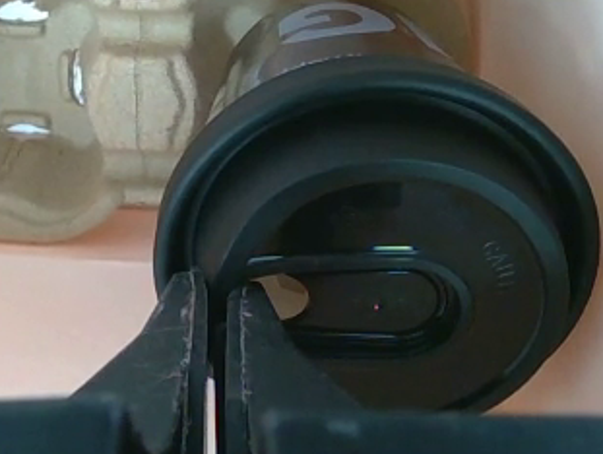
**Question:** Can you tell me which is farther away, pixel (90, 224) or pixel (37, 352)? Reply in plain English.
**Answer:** Ranking pixel (90, 224) and pixel (37, 352) by depth, the farther comes out as pixel (90, 224).

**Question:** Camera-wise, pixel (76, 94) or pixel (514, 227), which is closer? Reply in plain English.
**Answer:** Comparing pixel (76, 94) with pixel (514, 227), the nearer to the camera is pixel (514, 227).

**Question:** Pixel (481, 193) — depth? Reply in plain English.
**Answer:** Pixel (481, 193) lies at roughly 133 millimeters from the camera.

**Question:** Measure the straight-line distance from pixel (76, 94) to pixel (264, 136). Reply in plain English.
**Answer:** Going straight from pixel (76, 94) to pixel (264, 136) covers 142 millimeters.

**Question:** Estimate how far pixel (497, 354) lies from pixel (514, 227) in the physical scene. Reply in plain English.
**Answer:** Pixel (514, 227) and pixel (497, 354) sit about 28 millimeters from each other.

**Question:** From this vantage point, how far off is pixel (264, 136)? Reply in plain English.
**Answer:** Pixel (264, 136) sits 141 millimeters from the camera.

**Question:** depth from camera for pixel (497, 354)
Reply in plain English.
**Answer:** The distance between the camera and pixel (497, 354) comes out to 152 millimeters.

